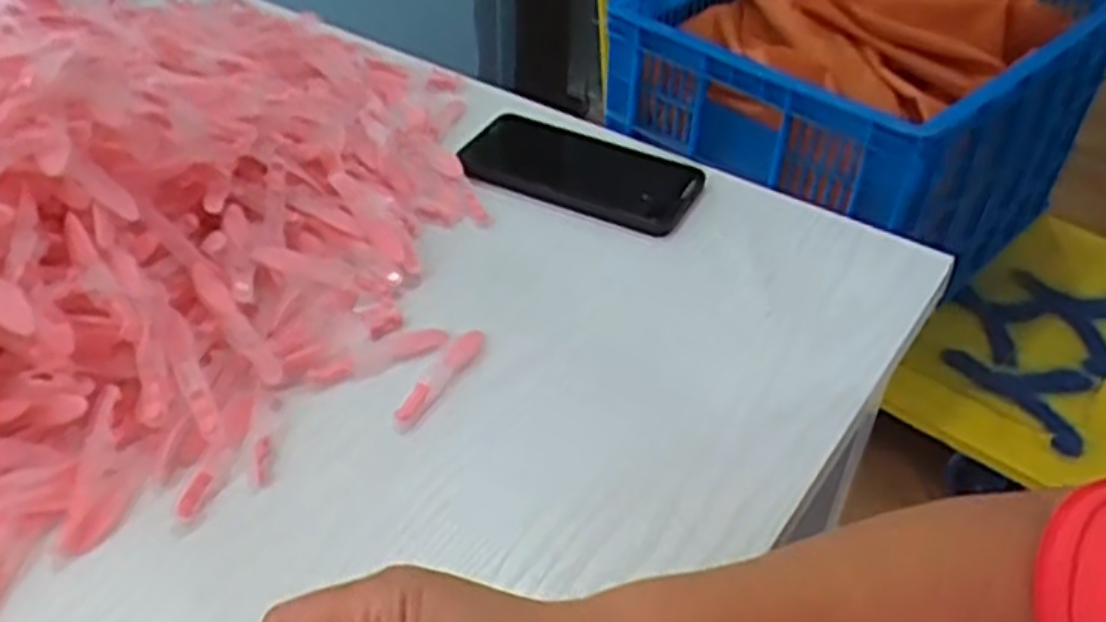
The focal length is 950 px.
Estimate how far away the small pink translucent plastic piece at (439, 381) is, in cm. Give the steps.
Opposite edges: (479, 331), (394, 425)
Actual size across the line of sight ≈ 6.6 cm
Size in the image = √((479 - 394)² + (425 - 331)²) = 127 px
Distance from the camera = focal length · actual size / size in the image = 950 · 6.6 / 127 = 49.4 cm
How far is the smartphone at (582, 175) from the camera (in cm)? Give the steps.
Opposite edges: (470, 140), (690, 207)
Actual size across the line of sight ≈ 15.6 cm
Size in the image = √((690 - 470)² + (207 - 140)²) = 230 px
Distance from the camera = focal length · actual size / size in the image = 950 · 15.6 / 230 = 64.4 cm
